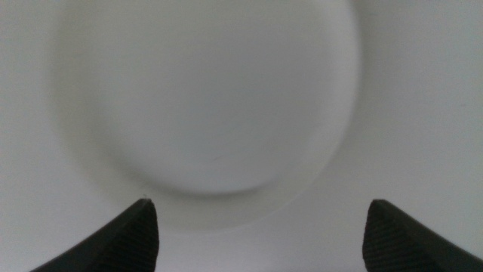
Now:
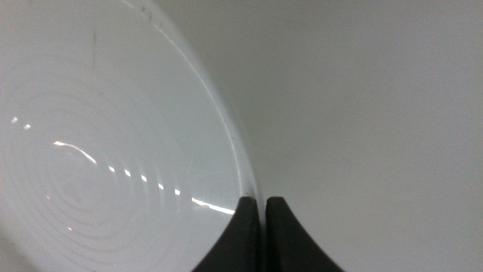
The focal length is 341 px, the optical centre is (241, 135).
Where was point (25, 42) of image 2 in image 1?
out of view
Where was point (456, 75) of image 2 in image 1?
out of view
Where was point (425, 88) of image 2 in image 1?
out of view
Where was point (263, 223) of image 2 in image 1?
on the gripper
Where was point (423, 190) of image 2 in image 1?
out of view
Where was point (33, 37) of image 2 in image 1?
out of view
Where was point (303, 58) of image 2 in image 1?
out of view
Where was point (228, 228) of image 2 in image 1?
on the gripper
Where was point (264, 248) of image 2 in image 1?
on the gripper
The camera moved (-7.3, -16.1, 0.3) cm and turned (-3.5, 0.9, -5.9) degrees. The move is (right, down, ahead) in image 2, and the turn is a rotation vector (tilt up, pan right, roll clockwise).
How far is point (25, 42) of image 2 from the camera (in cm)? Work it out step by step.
Match in image 1: out of view, so can't triangulate
Depth ~ 12.7 cm
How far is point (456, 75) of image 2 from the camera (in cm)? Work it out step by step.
Match in image 1: out of view, so can't triangulate
Depth ~ 19.1 cm
